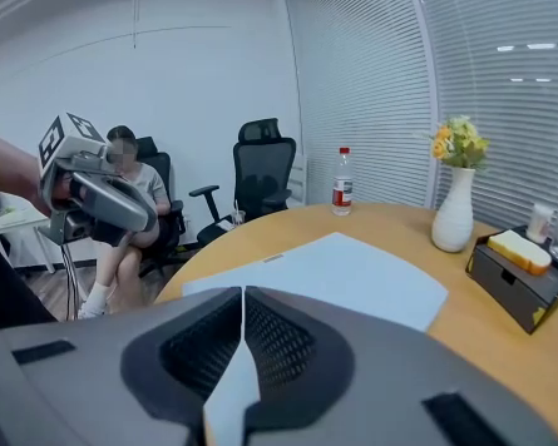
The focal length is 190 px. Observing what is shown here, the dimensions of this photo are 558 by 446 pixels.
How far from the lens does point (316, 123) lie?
132.6 centimetres

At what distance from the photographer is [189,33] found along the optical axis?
1.034 meters

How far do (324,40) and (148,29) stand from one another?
4.931ft

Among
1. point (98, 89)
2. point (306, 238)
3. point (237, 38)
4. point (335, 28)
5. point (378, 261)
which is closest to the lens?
point (378, 261)

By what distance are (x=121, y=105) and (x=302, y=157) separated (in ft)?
5.451

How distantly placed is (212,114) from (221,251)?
1434 mm

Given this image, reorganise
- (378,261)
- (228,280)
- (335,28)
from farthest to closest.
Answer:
(335,28)
(378,261)
(228,280)

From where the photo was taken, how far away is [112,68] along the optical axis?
0.886 m

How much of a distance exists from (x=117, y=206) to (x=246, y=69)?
5.979 ft

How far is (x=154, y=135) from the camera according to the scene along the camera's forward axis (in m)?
1.271

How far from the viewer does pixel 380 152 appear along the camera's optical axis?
3.047ft

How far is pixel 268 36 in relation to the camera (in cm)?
129.2

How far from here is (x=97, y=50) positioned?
74.5cm

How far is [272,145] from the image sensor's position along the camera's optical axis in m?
1.247

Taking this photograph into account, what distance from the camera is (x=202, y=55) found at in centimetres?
116.4

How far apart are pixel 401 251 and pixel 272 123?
1092mm

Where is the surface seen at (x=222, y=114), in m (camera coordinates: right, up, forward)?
(-0.476, 0.948, 1.430)

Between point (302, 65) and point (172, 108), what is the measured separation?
3.782ft

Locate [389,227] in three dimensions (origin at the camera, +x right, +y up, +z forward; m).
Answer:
(0.338, -0.020, 0.558)

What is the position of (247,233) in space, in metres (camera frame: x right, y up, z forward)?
(-0.092, -0.033, 0.557)

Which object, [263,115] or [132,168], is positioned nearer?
[132,168]

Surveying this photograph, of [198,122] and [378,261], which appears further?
[198,122]

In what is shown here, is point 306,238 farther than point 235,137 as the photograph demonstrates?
No
